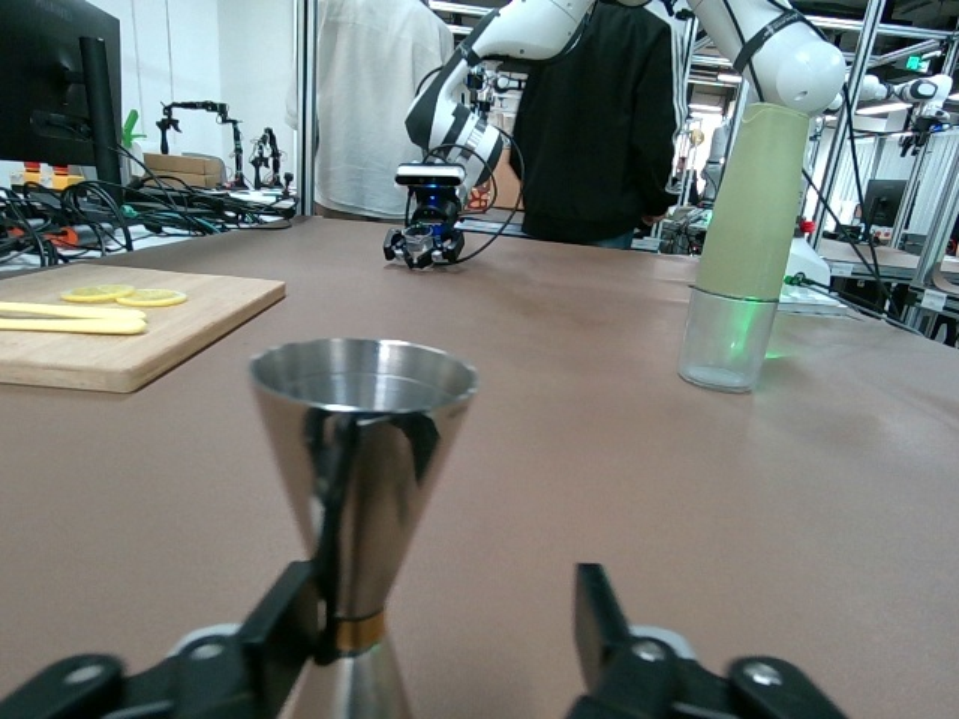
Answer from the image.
[request] Please state the horizontal and vertical adjustment that aligns the gripper's axis with the jigger located at (x=364, y=436). I need it in cm. Leave out the unit. Positive means right and up.
[reply] -1, 5
